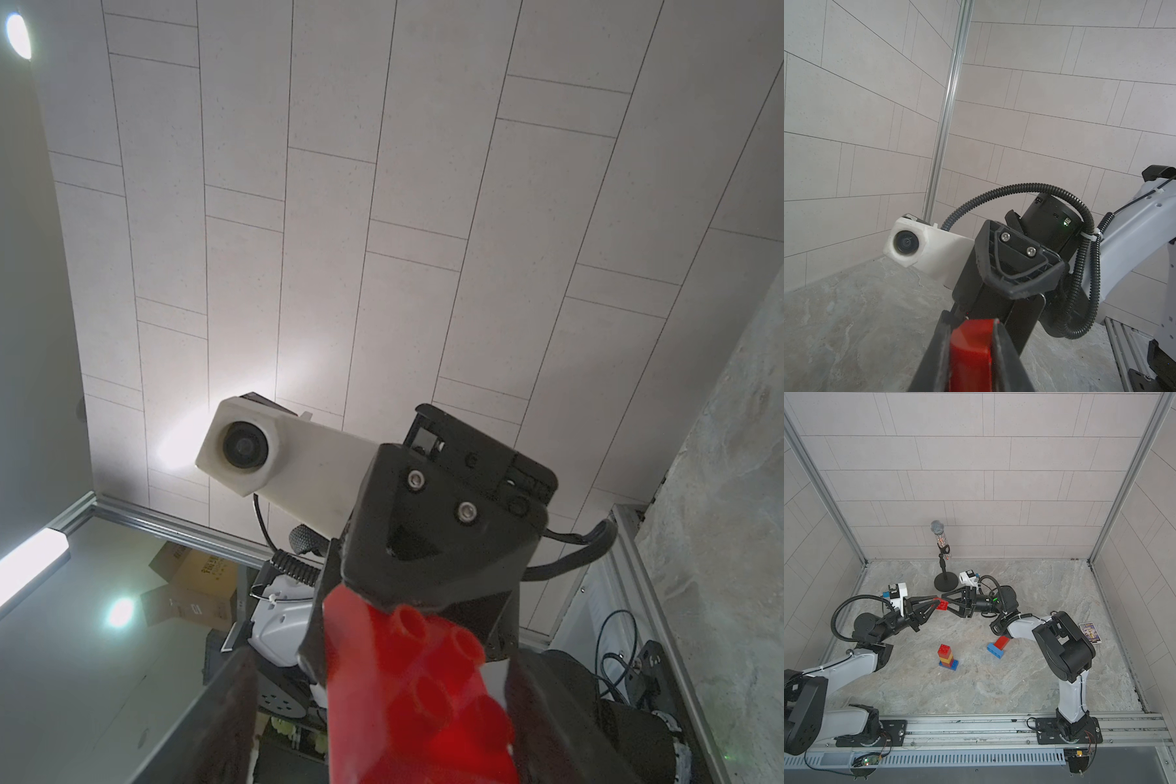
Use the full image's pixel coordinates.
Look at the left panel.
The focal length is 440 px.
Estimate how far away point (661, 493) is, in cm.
54.6
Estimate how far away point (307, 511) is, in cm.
21.7
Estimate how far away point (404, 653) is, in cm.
9.6
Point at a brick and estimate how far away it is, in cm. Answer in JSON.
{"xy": [420, 693], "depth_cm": 8.6}
